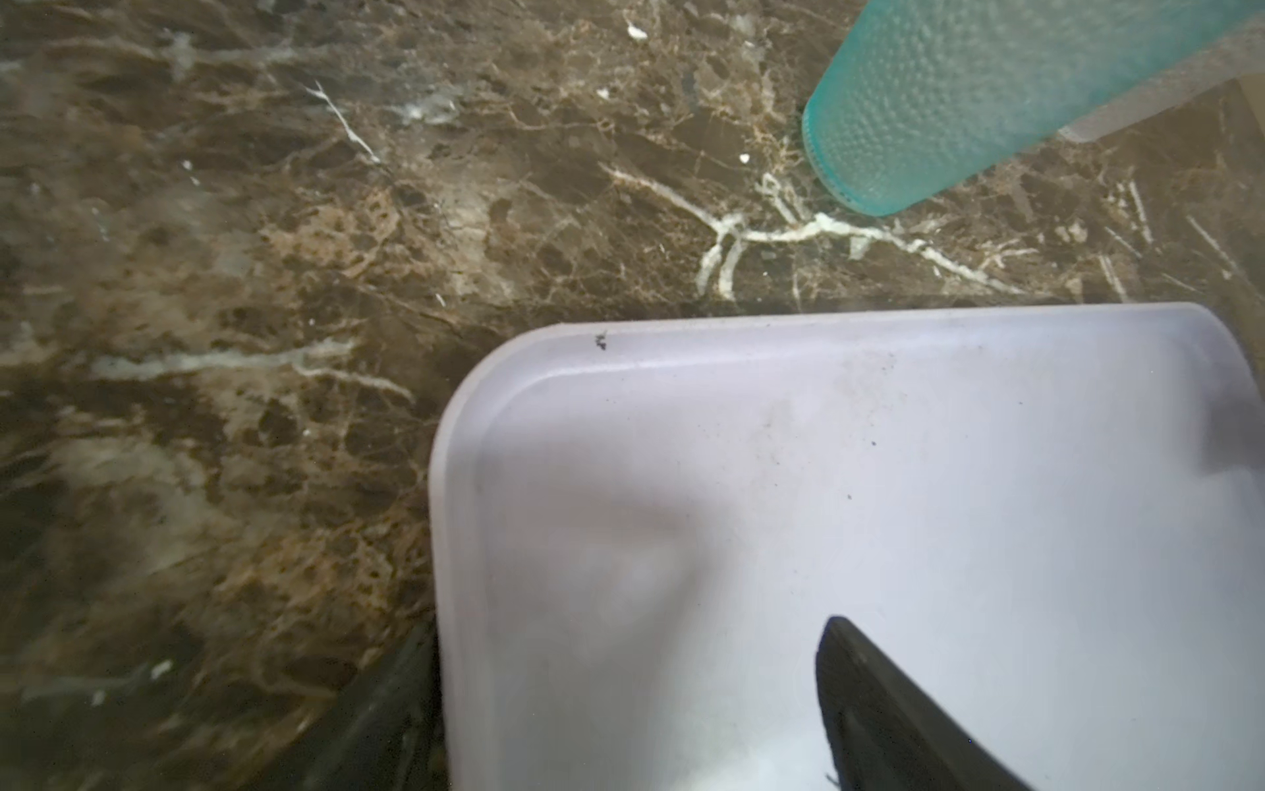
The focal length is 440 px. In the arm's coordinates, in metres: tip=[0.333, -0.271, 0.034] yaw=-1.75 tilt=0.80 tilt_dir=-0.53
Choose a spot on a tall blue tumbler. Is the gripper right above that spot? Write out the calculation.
Tall blue tumbler: pixel (951, 80)
Spot straight below the gripper: (601, 635)
Gap right in the image ≈ 0.086 m
Gap up in the image ≈ 0.137 m
Image right, in the arm's axes = (cos(yaw), sin(yaw)) = (cos(-1.75), sin(-1.75)) = (-0.178, -0.984)
Image up, in the arm's axes = (-sin(yaw), cos(yaw)) = (0.984, -0.178)
Move = gap right × image right + gap up × image up = 0.086 × (-0.178, -0.984) + 0.137 × (0.984, -0.178) = (0.120, -0.109) m
Target = tip + move = (0.333, -0.271) + (0.120, -0.109) = (0.453, -0.380) m
Distance to move = √(0.120² + (-0.109)²) = 0.162 m
Lined up (within 0.02 m)? 0.162 ≥ 0.02, so no
